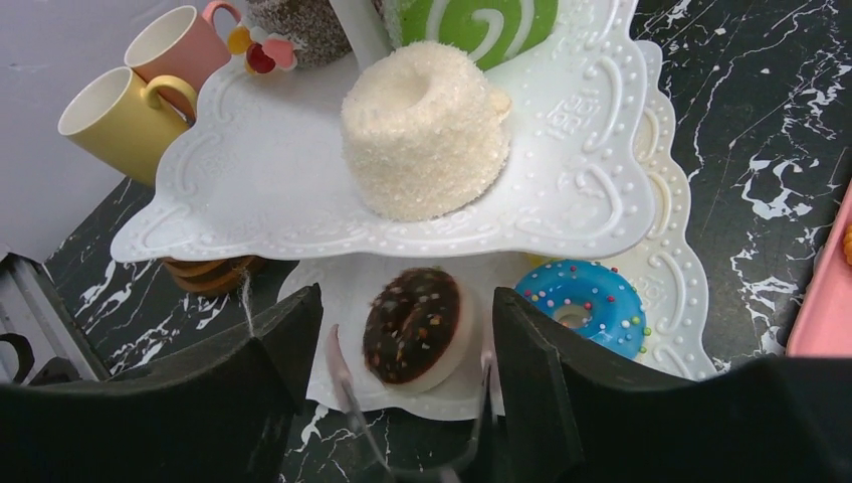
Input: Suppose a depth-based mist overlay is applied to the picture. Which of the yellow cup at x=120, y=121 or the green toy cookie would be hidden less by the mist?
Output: the green toy cookie
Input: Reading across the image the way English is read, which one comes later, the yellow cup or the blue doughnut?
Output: the blue doughnut
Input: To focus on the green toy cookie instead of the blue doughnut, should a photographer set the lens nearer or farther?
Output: nearer
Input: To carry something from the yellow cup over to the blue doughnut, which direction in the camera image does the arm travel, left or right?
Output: right
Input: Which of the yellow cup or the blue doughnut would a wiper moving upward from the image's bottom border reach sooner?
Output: the blue doughnut
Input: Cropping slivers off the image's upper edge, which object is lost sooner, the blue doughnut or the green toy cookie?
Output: the green toy cookie
